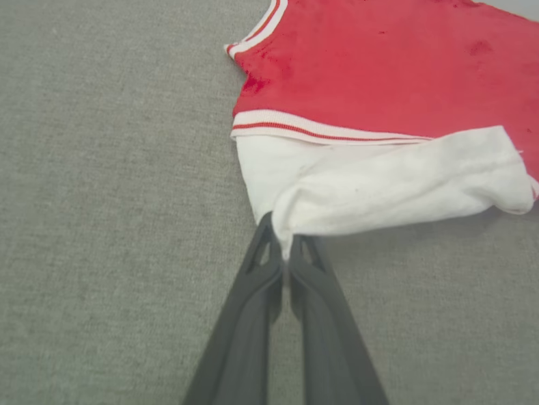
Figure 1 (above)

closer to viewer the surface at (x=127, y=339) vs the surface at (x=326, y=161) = the surface at (x=127, y=339)
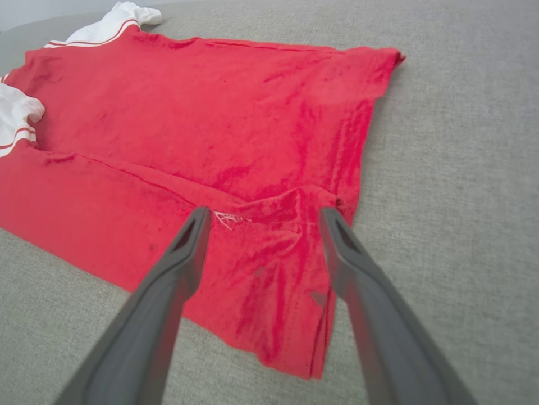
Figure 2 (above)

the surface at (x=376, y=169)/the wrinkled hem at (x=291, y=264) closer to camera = the wrinkled hem at (x=291, y=264)
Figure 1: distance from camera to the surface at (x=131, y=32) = 24.6 cm
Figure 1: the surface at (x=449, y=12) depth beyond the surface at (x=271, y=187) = 13.4 cm
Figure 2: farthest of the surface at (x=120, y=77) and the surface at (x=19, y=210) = the surface at (x=120, y=77)
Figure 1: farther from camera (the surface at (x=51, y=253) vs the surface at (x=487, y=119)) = the surface at (x=487, y=119)
